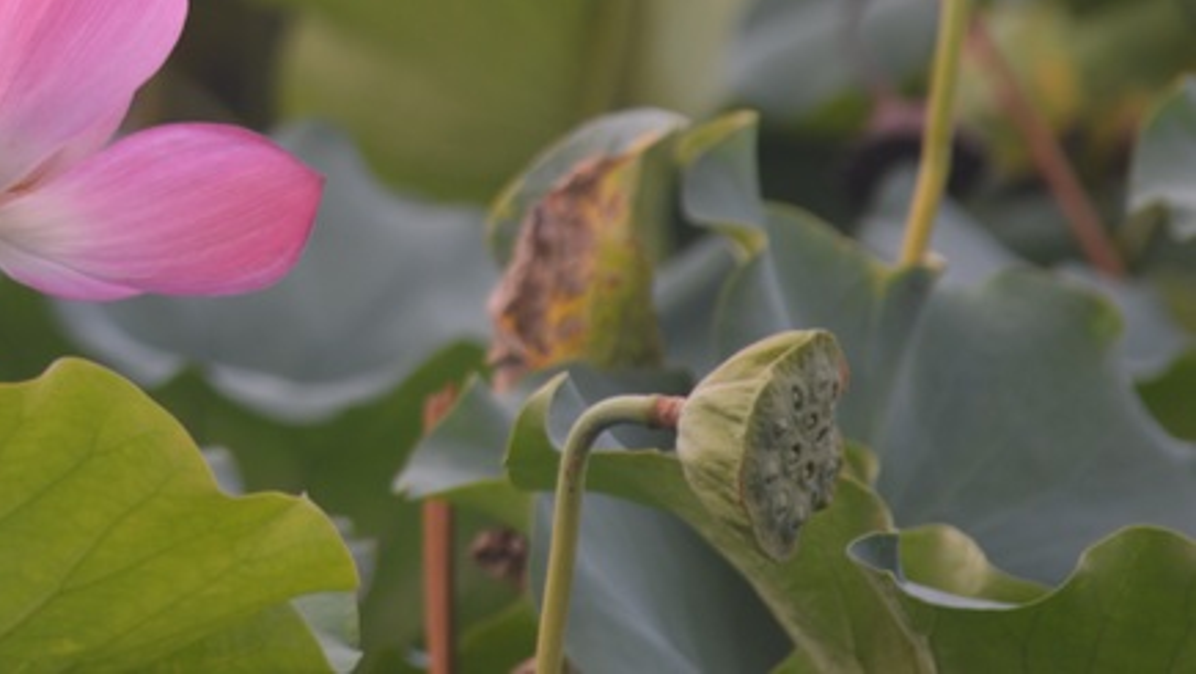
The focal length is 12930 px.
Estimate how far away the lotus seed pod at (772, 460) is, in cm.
340.4
